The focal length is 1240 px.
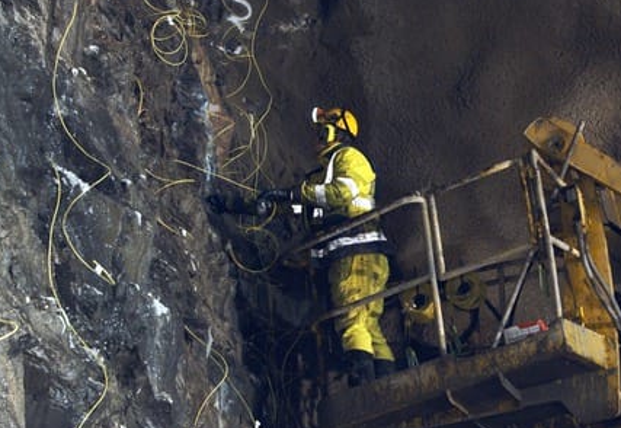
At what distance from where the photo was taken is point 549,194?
7.65 metres

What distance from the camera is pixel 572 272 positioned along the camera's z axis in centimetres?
738

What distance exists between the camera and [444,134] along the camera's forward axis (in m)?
9.52

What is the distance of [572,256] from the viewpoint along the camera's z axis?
7349 millimetres

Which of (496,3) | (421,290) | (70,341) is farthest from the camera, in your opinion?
(496,3)

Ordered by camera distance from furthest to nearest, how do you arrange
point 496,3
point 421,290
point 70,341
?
point 496,3
point 421,290
point 70,341

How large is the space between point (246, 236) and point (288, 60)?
1819 mm

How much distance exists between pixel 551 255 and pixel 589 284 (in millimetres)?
367

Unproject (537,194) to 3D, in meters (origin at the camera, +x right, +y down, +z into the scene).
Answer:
(1.33, -0.12, 7.23)

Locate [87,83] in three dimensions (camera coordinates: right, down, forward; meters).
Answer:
(-1.38, -0.81, 7.73)

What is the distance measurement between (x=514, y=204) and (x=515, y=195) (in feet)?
0.24

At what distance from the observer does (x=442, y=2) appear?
979 centimetres

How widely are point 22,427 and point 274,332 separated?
8.02ft

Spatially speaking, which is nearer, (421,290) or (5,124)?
(5,124)

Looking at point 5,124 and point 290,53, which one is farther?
point 290,53

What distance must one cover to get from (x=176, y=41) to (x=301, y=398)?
2.75 metres

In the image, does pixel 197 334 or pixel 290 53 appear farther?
pixel 290 53

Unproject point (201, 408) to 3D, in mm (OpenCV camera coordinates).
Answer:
(-669, 1191, 7596)

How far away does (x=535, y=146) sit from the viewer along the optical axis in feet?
25.2

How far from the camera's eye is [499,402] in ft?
24.2

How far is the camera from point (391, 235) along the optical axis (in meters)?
9.26

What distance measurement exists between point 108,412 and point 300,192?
2067mm

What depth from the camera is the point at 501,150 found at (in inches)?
370
